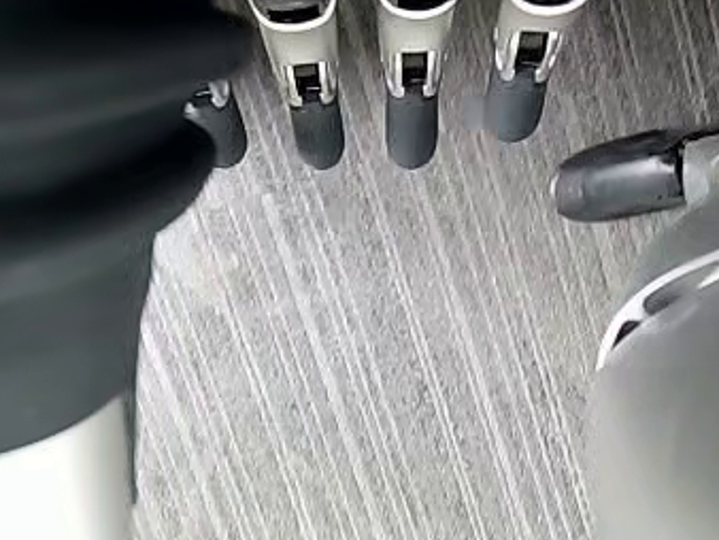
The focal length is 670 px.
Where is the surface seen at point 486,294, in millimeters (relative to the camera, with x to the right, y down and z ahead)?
(129, 25, 685)

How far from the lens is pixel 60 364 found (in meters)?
0.061

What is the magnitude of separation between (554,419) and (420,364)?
0.148 m

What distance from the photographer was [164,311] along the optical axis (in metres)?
0.810

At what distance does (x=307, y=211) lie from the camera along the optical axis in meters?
0.709

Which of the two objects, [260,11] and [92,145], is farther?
[260,11]

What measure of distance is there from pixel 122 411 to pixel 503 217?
61.2 cm

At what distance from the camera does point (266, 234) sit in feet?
2.399

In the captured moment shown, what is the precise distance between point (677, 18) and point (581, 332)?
0.989ft

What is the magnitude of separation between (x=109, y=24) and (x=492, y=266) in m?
0.642

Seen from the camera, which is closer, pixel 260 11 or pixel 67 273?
pixel 67 273

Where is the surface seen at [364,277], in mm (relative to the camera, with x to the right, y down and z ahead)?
(6, 8, 715)

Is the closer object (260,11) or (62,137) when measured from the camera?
(62,137)

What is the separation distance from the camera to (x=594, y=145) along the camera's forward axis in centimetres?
61.5

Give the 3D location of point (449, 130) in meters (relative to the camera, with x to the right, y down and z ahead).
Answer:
(0.088, -0.136, 0.646)

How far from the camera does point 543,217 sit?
0.647 m

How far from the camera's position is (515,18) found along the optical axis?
0.504 feet

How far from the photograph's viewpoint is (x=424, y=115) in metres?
0.194

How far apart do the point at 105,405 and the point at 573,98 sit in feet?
1.995

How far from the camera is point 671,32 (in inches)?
22.50

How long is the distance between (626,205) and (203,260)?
17.80 inches
